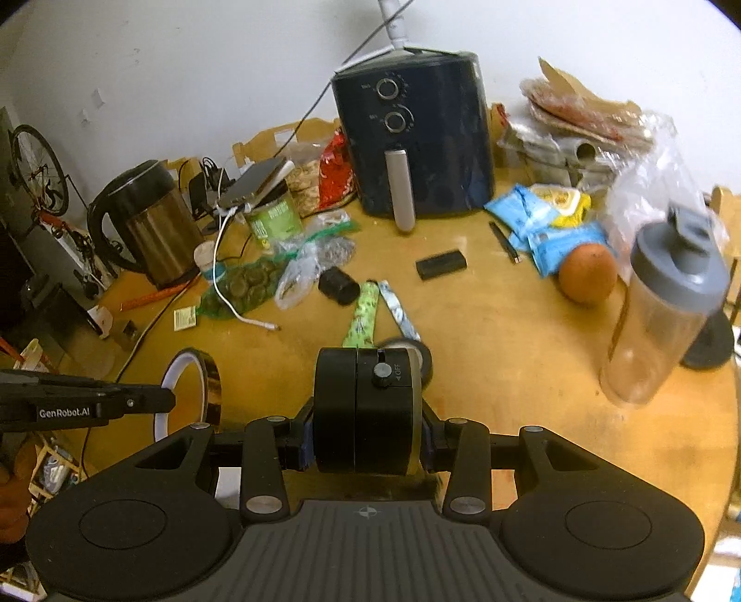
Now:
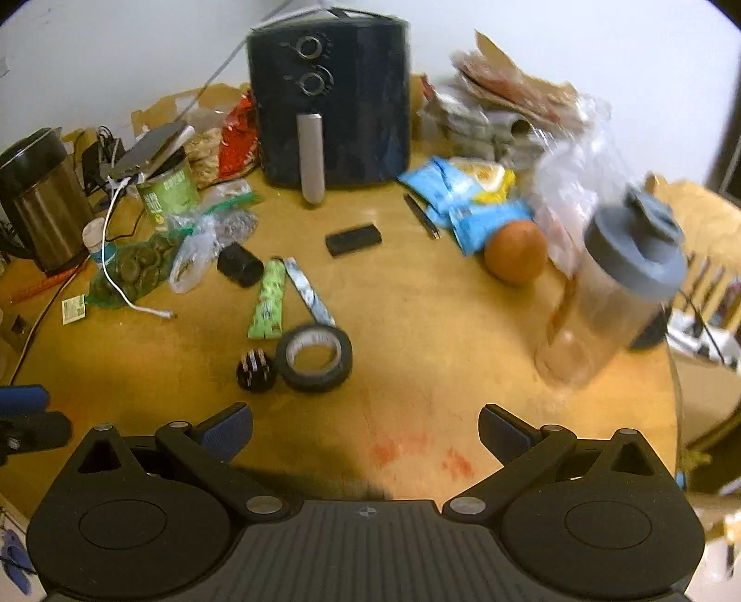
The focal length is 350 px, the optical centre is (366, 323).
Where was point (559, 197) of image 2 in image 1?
[625, 218]
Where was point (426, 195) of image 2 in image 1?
[509, 222]
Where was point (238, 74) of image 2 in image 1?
[331, 109]
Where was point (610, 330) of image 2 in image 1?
[664, 345]
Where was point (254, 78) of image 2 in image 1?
[343, 117]
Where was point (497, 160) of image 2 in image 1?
[573, 185]
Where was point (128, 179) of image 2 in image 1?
[235, 208]
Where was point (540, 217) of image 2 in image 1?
[613, 238]
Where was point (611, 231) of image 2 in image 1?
[650, 247]
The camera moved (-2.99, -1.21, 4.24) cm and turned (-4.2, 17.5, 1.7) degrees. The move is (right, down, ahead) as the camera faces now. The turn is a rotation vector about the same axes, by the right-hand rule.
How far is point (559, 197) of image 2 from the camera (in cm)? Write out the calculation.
Same point in image 1: (625, 218)
Lens distortion: too large to triangulate
Depth by eye ≈ 34.8 cm
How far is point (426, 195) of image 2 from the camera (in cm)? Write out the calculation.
Same point in image 1: (509, 222)
Lens distortion: too large to triangulate
Depth by eye ≈ 49.5 cm
